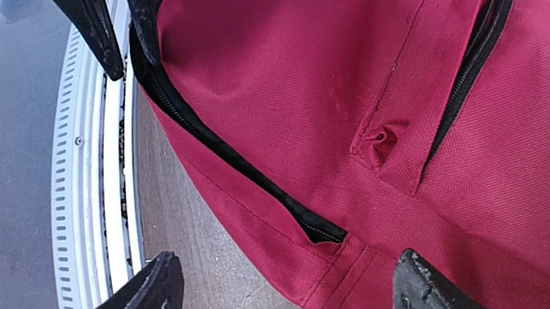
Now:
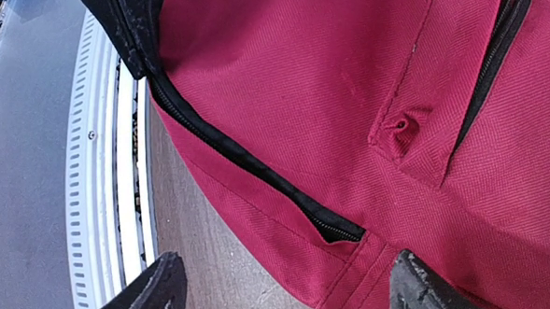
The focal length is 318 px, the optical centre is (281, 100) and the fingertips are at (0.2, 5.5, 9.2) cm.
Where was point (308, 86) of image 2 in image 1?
[297, 100]
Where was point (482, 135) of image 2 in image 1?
[453, 147]
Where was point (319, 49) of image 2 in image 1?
[308, 67]
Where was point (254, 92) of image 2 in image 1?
[247, 104]
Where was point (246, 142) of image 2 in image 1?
[239, 148]
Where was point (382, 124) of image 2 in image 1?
[363, 136]
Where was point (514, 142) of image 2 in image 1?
[482, 154]
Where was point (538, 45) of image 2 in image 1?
[508, 67]
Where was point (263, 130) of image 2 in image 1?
[255, 139]
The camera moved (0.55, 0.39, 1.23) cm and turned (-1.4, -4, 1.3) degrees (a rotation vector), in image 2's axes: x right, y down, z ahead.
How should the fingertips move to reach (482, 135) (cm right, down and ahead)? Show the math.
Same point in image 1: (453, 147)
Lens distortion: too large to triangulate
Depth ~ 10.7 cm
Right of the camera ~ 7.9 cm
Down from the camera ~ 1.4 cm
Offset = (right, down, depth) - fingertips = (7.9, 1.4, 10.7) - (0.2, 5.5, 9.2) = (7.7, -4.1, 1.5) cm
Between the fingers? no
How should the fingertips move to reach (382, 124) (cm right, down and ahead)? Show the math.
Same point in image 1: (363, 136)
Lens distortion: small
With the camera's turn undone = (363, 136) rotated by (1.4, 4, -1.3) degrees = (388, 127)
Shift in x = 388 - 382 = 6 px, too small to triangulate
Depth ~ 13.6 cm
Right of the camera ~ 4.5 cm
Down from the camera ~ 1.1 cm
Offset = (right, down, depth) - fingertips = (4.5, 1.1, 13.6) - (0.2, 5.5, 9.2) = (4.3, -4.4, 4.4) cm
Between the fingers? no
